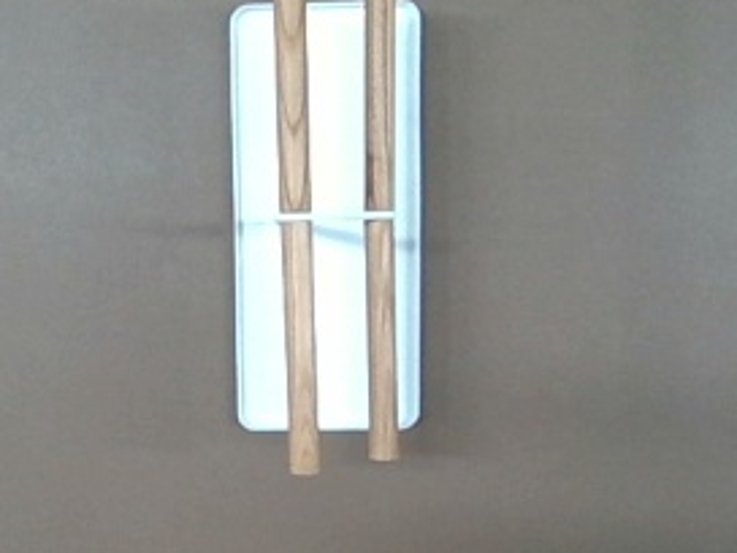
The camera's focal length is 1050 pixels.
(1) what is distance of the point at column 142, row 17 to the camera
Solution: Depth: 608 millimeters.
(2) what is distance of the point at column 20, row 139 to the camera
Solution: Depth: 606 millimeters.
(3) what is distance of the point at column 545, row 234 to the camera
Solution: Depth: 622 millimeters.
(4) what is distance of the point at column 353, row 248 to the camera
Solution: Depth: 574 millimeters.
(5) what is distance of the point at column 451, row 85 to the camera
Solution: Depth: 618 millimeters.
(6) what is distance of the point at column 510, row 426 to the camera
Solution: Depth: 624 millimeters.
